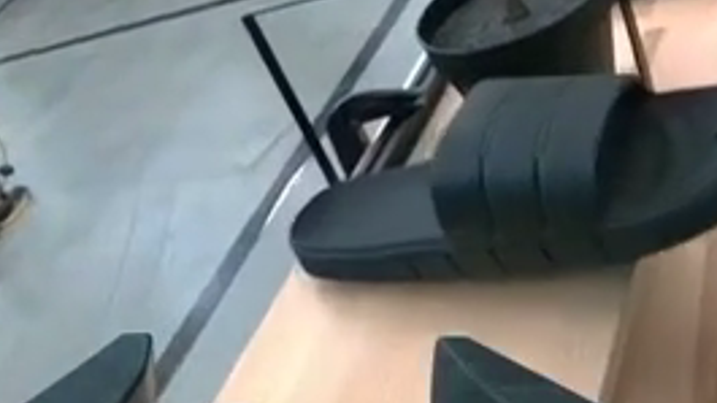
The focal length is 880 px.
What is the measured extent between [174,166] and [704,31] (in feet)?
7.50

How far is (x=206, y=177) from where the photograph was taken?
2.62m

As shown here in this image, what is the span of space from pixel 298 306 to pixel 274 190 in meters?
1.93

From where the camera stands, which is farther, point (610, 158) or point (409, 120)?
point (409, 120)

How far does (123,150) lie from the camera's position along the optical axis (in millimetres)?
3007

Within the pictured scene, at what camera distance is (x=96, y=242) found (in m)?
2.59

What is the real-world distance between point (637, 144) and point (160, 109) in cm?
289.0

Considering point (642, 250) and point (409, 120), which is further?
point (409, 120)

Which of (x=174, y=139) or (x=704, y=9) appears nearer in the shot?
(x=704, y=9)

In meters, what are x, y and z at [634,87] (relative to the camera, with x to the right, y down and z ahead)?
(0.119, -0.050, 0.412)

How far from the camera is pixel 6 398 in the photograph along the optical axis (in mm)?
2140

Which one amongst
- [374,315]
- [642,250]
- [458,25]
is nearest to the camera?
[642,250]

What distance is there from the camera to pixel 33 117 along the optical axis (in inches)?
143.42

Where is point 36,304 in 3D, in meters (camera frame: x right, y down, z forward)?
(-0.941, 0.301, 2.448)

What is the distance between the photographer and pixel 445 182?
16.49 inches

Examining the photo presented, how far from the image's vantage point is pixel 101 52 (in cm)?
390.2

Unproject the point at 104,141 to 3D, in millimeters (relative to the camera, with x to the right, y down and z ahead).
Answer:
(-939, -220, 3137)

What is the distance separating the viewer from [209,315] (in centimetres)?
209.1

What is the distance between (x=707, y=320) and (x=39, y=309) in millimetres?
2277

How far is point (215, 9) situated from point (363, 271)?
3.42 m

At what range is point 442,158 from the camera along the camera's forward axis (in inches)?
16.87

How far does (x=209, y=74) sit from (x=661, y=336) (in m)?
2.90

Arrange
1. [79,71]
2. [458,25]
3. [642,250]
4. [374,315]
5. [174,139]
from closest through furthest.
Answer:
[642,250], [374,315], [458,25], [174,139], [79,71]
